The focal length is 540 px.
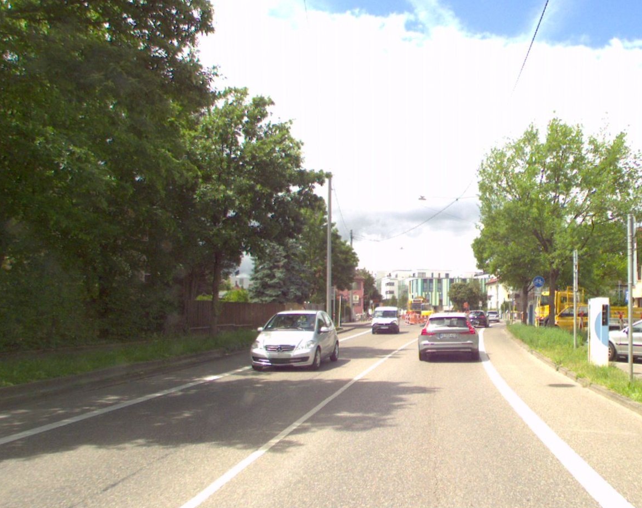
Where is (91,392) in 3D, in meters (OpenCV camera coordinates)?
(-4.40, 2.74, 11.34)

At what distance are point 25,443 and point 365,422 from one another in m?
4.11

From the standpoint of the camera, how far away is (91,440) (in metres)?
6.88

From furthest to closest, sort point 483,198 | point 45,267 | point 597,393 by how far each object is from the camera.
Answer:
point 483,198 > point 45,267 > point 597,393

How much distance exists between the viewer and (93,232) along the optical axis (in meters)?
18.0

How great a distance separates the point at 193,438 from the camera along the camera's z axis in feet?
22.3

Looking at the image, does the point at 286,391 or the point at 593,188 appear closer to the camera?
the point at 286,391

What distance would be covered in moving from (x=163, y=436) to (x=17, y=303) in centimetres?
1209

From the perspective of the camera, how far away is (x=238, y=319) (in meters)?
30.6

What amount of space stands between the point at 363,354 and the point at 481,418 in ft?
40.3

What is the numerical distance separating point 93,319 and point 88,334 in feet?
9.33

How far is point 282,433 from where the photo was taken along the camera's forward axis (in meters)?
6.76

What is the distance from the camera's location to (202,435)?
688cm

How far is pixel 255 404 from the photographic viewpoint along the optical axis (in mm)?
9100

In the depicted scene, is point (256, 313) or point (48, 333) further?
point (256, 313)

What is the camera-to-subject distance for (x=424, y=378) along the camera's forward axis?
11709mm

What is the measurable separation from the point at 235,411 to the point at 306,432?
7.34 ft

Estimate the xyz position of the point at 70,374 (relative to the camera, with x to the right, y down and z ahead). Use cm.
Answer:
(-494, 247, 1176)

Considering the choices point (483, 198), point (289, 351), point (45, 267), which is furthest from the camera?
point (483, 198)

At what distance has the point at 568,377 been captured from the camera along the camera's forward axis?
10811mm

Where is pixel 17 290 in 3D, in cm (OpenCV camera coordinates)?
(-837, 112, 1698)

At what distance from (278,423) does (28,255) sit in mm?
14851
